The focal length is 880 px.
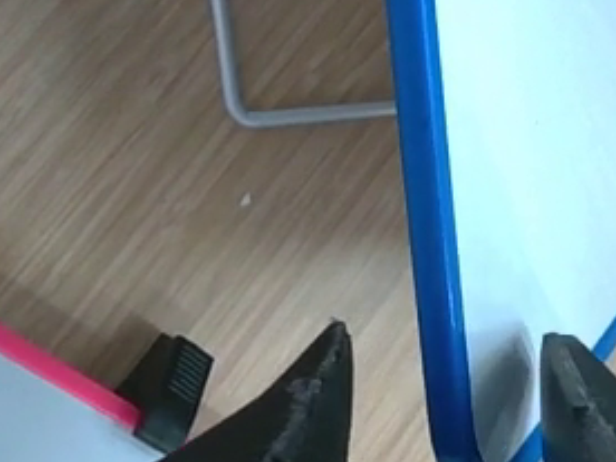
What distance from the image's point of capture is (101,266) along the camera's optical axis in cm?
25.7

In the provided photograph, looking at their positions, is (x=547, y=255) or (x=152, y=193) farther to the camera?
(x=152, y=193)

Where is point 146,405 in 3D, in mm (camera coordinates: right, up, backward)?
(-40, -44, -233)

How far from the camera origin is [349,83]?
10.85 inches

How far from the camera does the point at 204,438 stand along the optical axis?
0.327ft

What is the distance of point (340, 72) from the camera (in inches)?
10.78

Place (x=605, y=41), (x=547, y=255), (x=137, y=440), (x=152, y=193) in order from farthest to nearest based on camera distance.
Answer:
(x=152, y=193)
(x=137, y=440)
(x=605, y=41)
(x=547, y=255)

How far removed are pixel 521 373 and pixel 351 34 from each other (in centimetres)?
14.7

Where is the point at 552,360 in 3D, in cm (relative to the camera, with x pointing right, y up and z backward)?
(3.6, -1.9, -12.5)

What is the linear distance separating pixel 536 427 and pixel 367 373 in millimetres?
127

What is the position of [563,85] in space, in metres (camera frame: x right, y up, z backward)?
(0.055, 0.031, -0.182)

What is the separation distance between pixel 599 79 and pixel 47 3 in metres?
0.145

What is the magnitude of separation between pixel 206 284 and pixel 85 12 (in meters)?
0.082

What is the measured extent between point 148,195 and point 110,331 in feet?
0.130

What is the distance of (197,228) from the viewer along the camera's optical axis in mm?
265

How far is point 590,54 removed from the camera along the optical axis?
20.0 cm

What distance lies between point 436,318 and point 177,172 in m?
0.143

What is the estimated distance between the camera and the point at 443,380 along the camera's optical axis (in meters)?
0.135

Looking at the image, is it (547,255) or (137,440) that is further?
(137,440)

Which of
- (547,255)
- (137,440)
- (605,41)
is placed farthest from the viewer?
(137,440)

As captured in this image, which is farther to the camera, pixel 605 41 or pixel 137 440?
pixel 137 440

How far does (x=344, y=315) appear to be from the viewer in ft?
0.929

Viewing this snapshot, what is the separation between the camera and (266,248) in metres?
0.273
